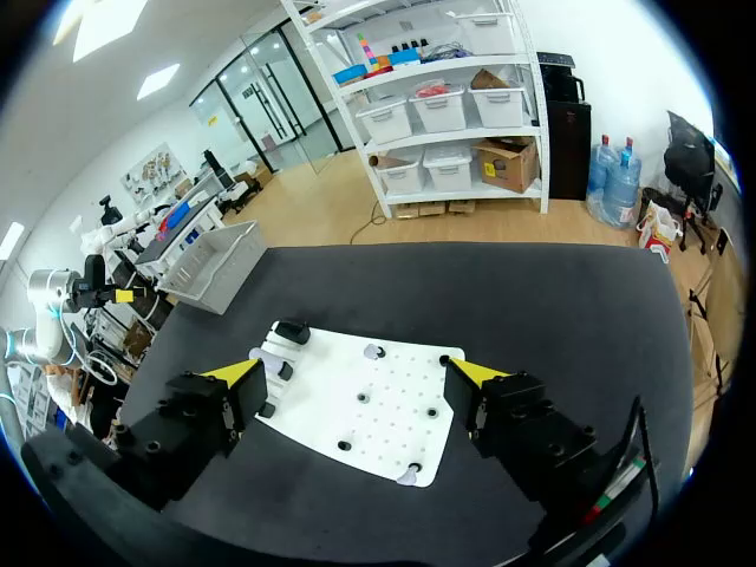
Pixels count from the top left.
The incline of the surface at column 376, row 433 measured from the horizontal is 0 degrees.
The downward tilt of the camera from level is 46 degrees.
